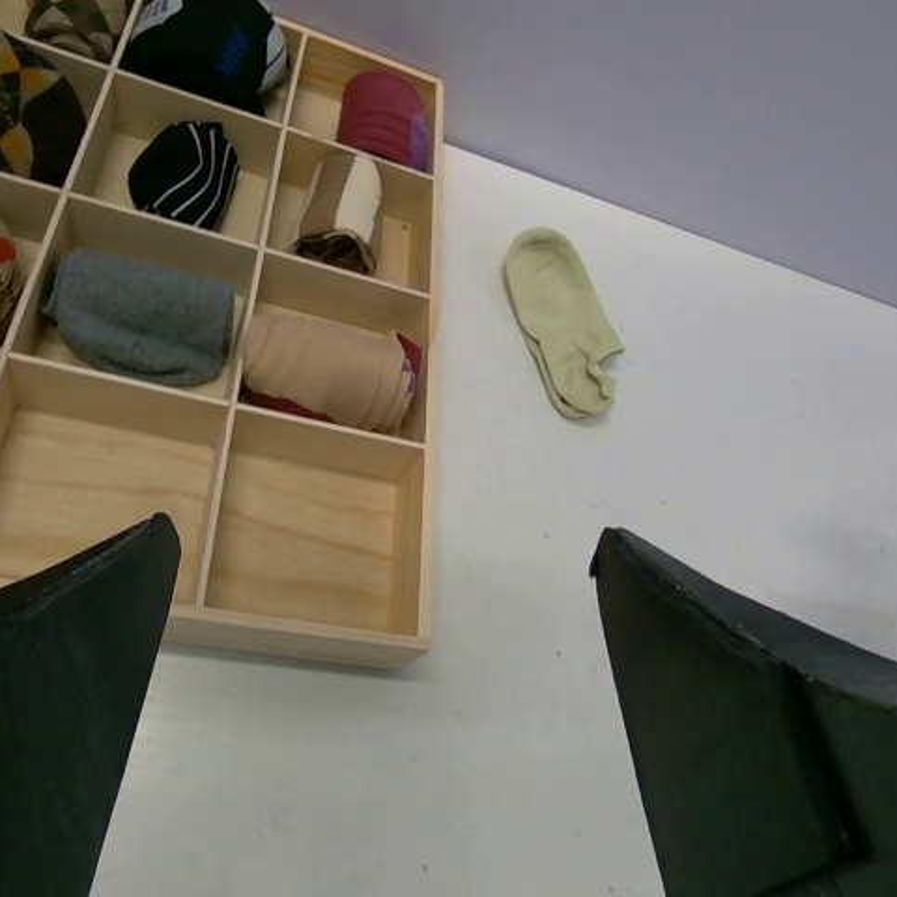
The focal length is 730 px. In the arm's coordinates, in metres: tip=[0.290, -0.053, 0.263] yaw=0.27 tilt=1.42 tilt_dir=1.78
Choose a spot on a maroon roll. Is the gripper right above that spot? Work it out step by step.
Maroon roll: at (382, 122)
Going straight down, the gripper lands at: (207, 731)
Error right in the image: about 0.048 m
Error up in the image: about 0.399 m
Image right, in the arm's axes = (cos(yaw), sin(yaw)) = (cos(0.27), sin(0.27)) = (0.964, 0.267)
Image up, in the arm's axes = (-sin(yaw), cos(yaw)) = (-0.267, 0.964)
Move = error right * image right + error up * image up = 0.048 * (0.964, 0.267) + 0.399 * (-0.267, 0.964) = (-0.060, 0.397) m
New position = tip + move = (0.290, -0.053) + (-0.060, 0.397) = (0.230, 0.344) m
Length of the move = sqrt((-0.060)^2 + 0.397^2) = 0.402 m
Lined up (within 0.02 m)? 0.402 >= 0.02, so no
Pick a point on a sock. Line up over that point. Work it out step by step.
Sock: at (569, 331)
Going straight down, the gripper lands at: (207, 731)
Error right in the image: about 0.217 m
Error up in the image: about 0.298 m
Image right, in the arm's axes = (cos(yaw), sin(yaw)) = (cos(0.27), sin(0.27)) = (0.964, 0.267)
Image up, in the arm's axes = (-sin(yaw), cos(yaw)) = (-0.267, 0.964)
Move = error right * image right + error up * image up = 0.217 * (0.964, 0.267) + 0.298 * (-0.267, 0.964) = (0.130, 0.345) m
New position = tip + move = (0.290, -0.053) + (0.130, 0.345) = (0.420, 0.292) m
Length of the move = sqrt(0.130^2 + 0.345^2) = 0.369 m
Lined up before moving (within 0.02 m)? 0.369 >= 0.02, so no
